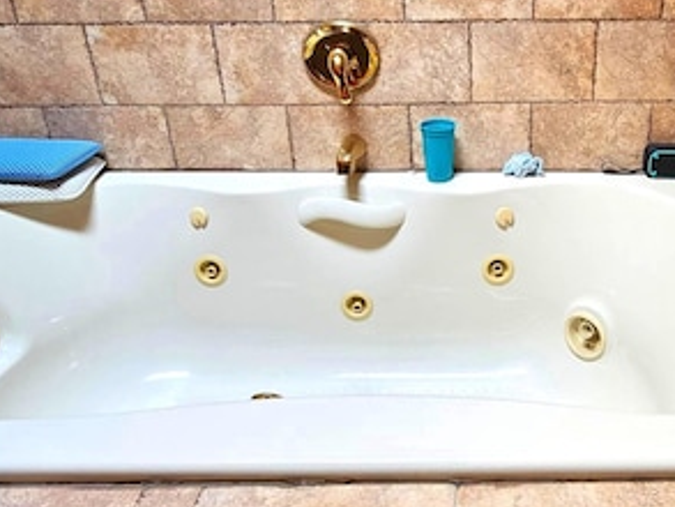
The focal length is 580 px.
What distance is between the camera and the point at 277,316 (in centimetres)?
154

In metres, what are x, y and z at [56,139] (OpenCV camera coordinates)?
(-0.64, -0.30, 1.60)

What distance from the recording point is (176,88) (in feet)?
4.75

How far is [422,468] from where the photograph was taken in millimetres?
688

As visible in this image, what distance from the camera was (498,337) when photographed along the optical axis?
55.5 inches

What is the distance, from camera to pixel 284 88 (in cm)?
138

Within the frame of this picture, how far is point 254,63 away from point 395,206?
459 millimetres

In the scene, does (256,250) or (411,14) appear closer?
(411,14)

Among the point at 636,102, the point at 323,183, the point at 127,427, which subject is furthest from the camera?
the point at 323,183

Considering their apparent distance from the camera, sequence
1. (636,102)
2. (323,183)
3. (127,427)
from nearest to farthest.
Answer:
1. (127,427)
2. (636,102)
3. (323,183)

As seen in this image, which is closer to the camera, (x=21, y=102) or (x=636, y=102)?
(x=636, y=102)

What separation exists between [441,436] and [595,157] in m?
0.86

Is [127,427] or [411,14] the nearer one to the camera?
[127,427]

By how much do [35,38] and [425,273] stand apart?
1032 mm

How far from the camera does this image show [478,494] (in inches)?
26.4

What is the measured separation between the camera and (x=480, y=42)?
1.20 meters

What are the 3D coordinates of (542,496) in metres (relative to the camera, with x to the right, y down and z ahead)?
(0.23, 0.26, 0.65)

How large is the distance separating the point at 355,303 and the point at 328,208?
0.84 feet

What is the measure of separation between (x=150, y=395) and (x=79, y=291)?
292mm

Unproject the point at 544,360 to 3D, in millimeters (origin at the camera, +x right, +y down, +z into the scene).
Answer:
(498, 250, 1355)

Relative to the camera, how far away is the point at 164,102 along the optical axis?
58.1 inches

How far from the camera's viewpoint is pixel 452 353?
1.44 m

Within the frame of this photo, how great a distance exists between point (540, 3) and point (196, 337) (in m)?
1.14
